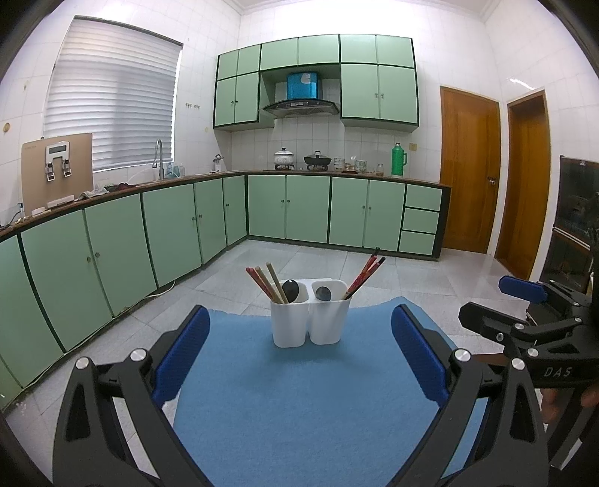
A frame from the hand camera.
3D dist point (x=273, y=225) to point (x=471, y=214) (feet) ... 8
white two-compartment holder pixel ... (x=310, y=322)
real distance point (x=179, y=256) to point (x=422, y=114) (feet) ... 9
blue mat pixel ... (x=300, y=393)
